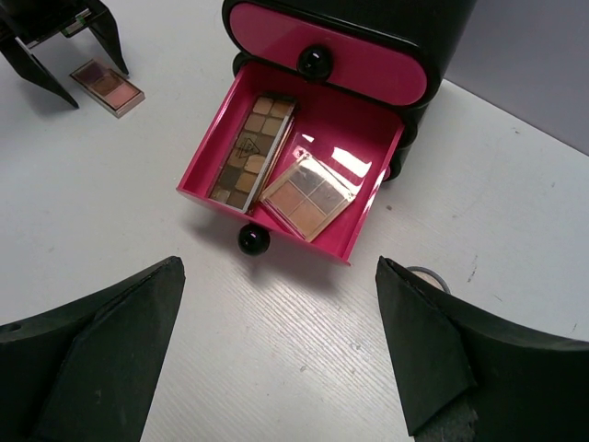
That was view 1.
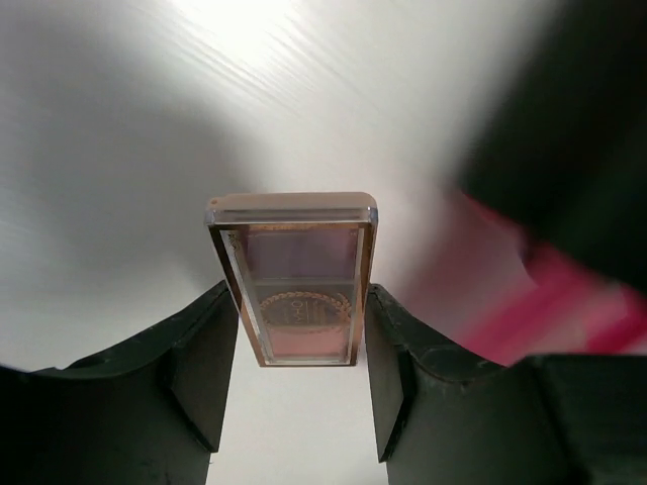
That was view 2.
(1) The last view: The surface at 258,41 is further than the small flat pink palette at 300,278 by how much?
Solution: About 0.027 m.
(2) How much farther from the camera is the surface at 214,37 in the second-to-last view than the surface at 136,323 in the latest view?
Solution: 0.330 m.
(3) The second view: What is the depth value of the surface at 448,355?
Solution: About 0.079 m.
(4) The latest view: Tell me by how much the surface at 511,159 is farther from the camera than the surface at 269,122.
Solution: About 0.038 m.
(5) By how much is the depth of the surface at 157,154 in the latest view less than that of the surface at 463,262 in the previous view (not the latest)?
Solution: 0.221 m.
